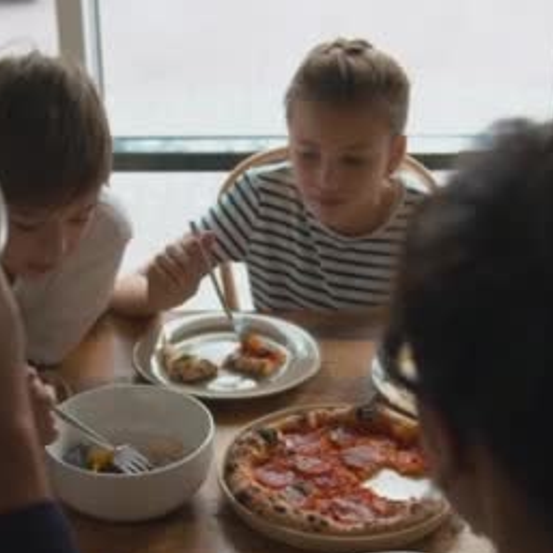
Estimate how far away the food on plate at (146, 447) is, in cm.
121.5
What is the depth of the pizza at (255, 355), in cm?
152.1
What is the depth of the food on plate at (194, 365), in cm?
147.9
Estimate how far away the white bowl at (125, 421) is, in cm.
121.9
